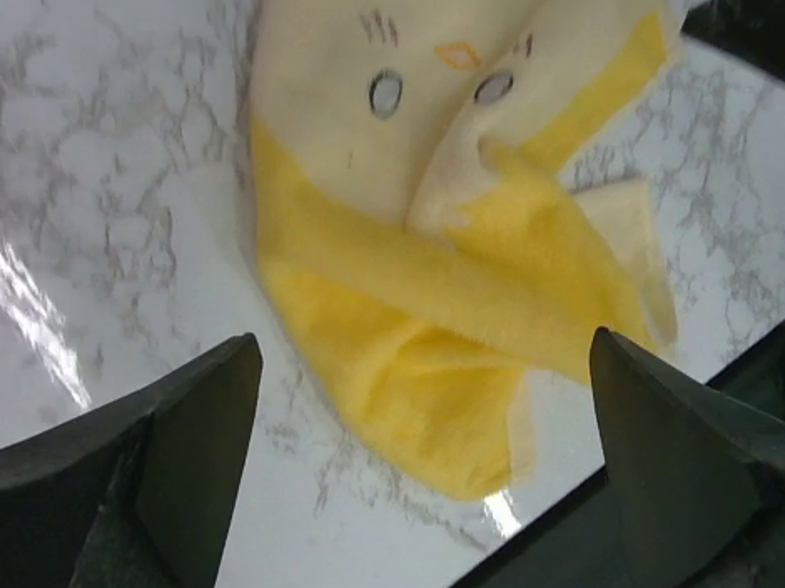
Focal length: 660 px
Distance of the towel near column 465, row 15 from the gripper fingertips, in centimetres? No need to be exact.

22

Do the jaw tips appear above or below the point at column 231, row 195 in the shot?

below

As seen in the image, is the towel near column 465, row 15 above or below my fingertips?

above

